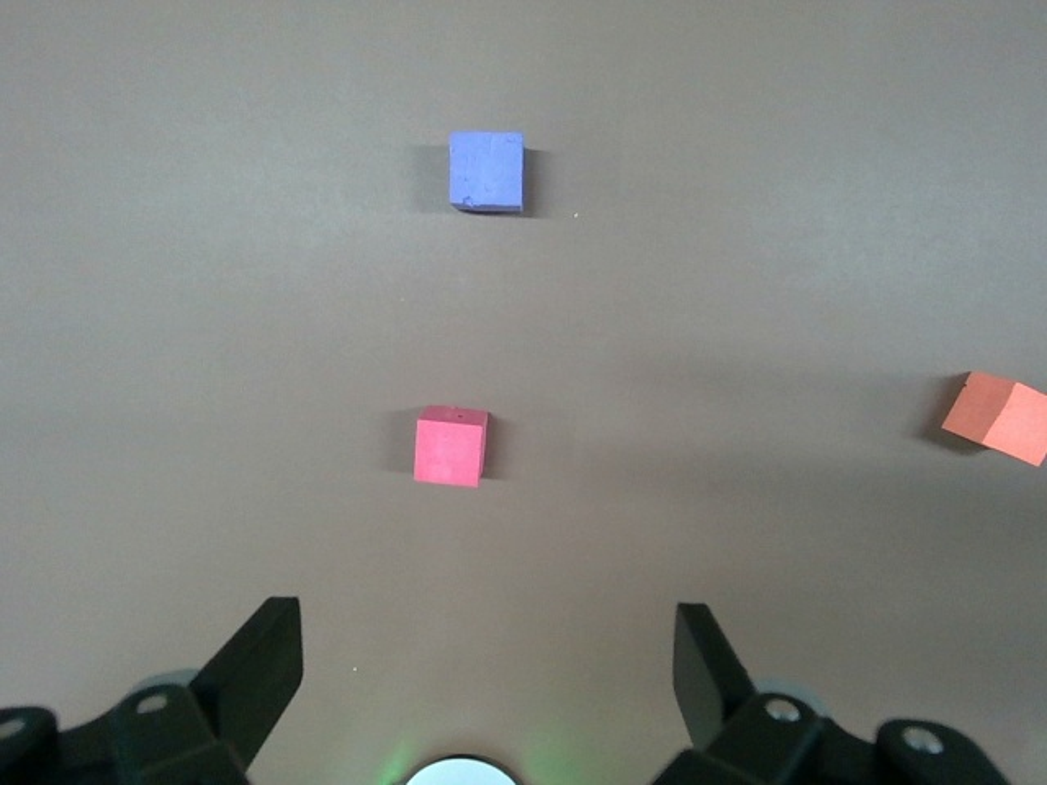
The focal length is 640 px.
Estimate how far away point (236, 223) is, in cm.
59.8
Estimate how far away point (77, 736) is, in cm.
10.4
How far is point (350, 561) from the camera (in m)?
0.667
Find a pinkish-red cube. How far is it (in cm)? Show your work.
Position in the image: (450, 447)
Edges: (416, 442), (484, 449)
Apparent size = √((484 − 416)² + (449 − 442)²) = 68 px
True size ≈ 6.3 cm
Distance = focal length × true size ÷ apparent size = 640 × 6.3 ÷ 68 = 59.3 cm
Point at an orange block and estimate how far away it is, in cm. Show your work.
Position in the image: (997, 416)
Edges: (990, 448), (1015, 381)
Apparent size = √((1015 − 990)² + (448 − 381)²) = 72 px
True size ≈ 6.4 cm
Distance = focal length × true size ÷ apparent size = 640 × 6.4 ÷ 72 = 56.9 cm
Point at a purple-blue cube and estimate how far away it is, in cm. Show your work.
Position in the image: (488, 170)
Edges: (487, 131), (487, 213)
Apparent size = 213 − 131 = 82 px
True size ≈ 6.6 cm
Distance = focal length × true size ÷ apparent size = 640 × 6.6 ÷ 82 = 51.5 cm
